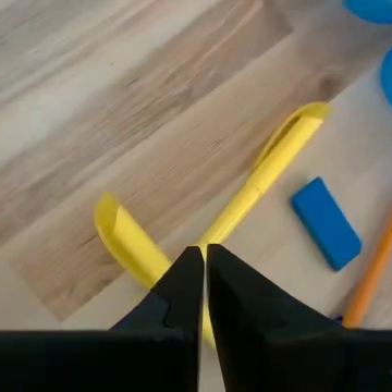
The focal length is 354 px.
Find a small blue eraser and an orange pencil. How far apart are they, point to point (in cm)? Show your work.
Small blue eraser: pixel (326, 222), depth ≈ 19.1 cm
Orange pencil: pixel (380, 261), depth ≈ 19.6 cm
Offset in the image plane ≈ 4.0 cm
Depth offset = 19.6 − 19.1 = 0.5 cm
Straight-line distance = √(offset in the image plane² + depth offset²) = √(4.0² + 0.5²) = 4.0 cm
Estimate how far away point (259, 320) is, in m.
0.062
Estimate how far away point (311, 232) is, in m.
0.192
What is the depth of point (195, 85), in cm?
18.3
